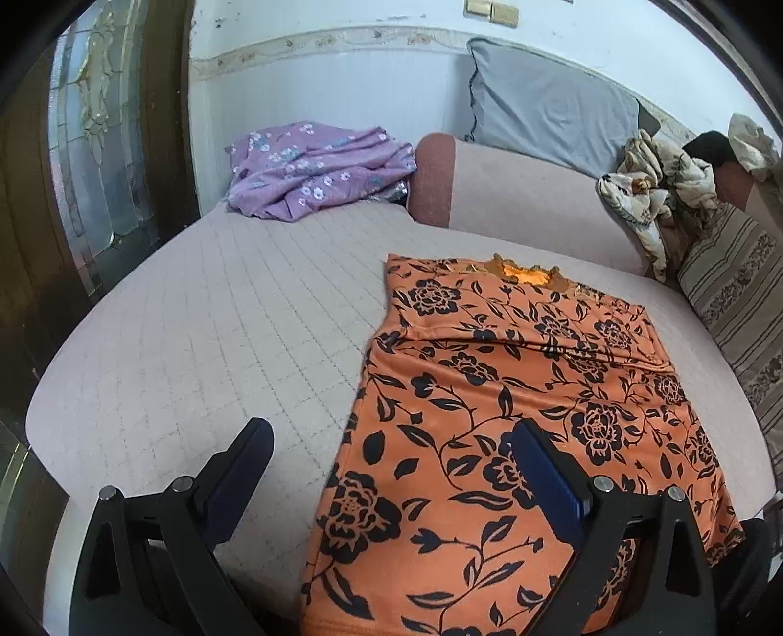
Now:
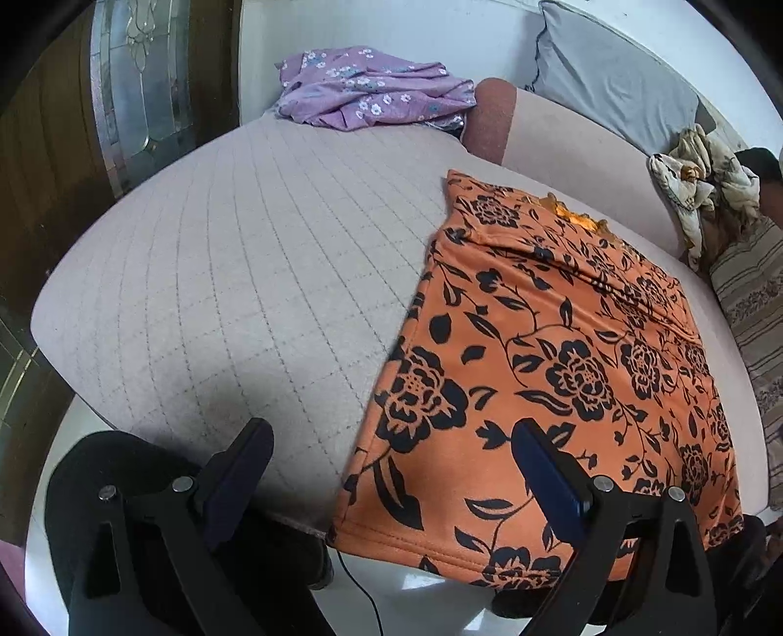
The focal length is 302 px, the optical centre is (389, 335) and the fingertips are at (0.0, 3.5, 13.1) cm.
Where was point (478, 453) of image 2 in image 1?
[415, 557]
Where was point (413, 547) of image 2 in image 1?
[368, 632]
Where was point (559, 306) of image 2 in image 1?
[497, 398]
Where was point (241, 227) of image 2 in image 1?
[194, 352]
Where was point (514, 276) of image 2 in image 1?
[447, 376]
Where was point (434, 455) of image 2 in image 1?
[374, 562]
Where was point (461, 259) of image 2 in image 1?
[394, 367]
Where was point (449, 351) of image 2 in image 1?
[382, 469]
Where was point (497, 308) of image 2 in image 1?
[432, 413]
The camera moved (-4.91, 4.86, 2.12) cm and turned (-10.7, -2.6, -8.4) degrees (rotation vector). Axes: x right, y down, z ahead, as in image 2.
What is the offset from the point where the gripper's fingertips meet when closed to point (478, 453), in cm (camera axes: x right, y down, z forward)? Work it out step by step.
In image 1: (415, 557)
Lens distortion: too large to triangulate
Estimated depth: about 16.8 cm
Right of the camera: about 5.4 cm
Down from the camera: about 7.2 cm
Offset = (right, down, depth) - fingertips = (5.4, 7.2, 16.8) - (0.0, 3.5, 13.1) = (5.4, 3.7, 3.7) cm
Between the fingers? no
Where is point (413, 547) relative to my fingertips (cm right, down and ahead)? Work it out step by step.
In image 1: (368, 632)
Lens distortion: too large to triangulate
Estimated depth: about 13.9 cm
Right of the camera: about 1.3 cm
Down from the camera: about 12.0 cm
Offset = (right, down, depth) - fingertips = (1.3, 12.0, 13.9) - (0.0, 3.5, 13.1) = (1.3, 8.5, 0.8) cm
Between the fingers? no
